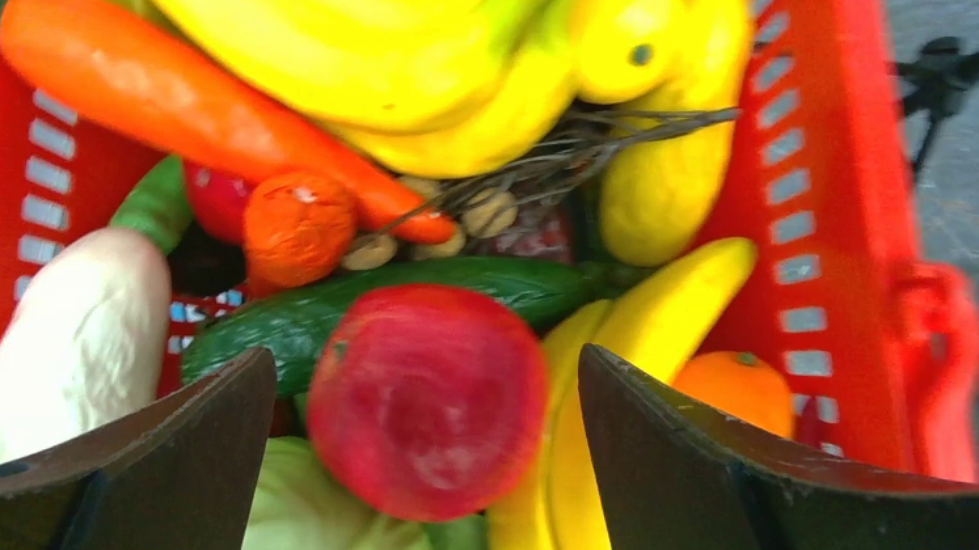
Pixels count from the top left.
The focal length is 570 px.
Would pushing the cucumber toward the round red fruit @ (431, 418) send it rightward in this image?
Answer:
yes
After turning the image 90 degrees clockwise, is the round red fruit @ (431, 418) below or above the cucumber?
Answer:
below
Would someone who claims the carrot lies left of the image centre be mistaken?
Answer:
no
